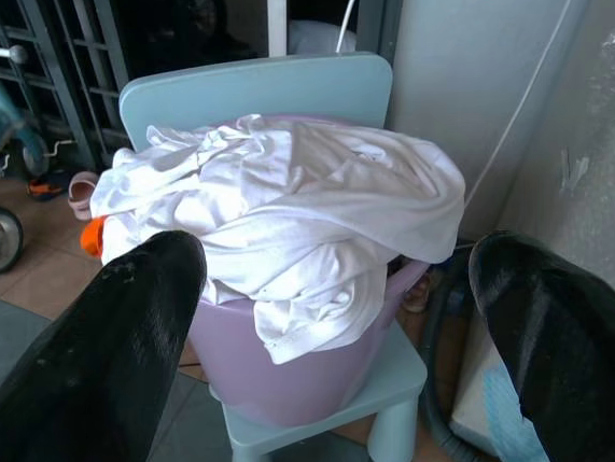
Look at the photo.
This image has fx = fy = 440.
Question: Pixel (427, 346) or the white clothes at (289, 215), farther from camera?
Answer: Pixel (427, 346).

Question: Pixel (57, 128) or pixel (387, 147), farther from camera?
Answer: Pixel (57, 128).

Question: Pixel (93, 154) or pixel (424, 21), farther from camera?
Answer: Pixel (93, 154).

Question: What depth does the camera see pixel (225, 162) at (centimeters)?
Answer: 34.7 cm.

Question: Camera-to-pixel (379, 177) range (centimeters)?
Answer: 37.3 cm.

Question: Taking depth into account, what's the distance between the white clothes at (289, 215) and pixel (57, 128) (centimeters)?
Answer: 138.0 cm.

